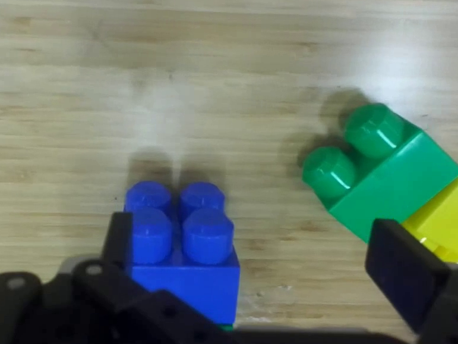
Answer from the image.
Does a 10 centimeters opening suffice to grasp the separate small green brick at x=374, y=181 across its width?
yes
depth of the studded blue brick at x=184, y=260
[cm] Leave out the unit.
22.5
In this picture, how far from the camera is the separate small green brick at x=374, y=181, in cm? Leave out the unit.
23.5
